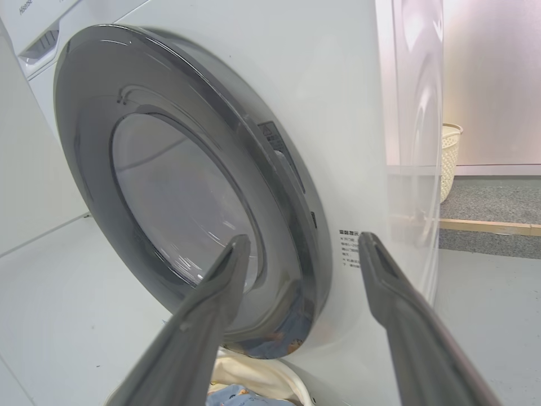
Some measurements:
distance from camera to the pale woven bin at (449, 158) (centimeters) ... 81
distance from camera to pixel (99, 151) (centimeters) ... 46
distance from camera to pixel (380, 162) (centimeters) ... 23
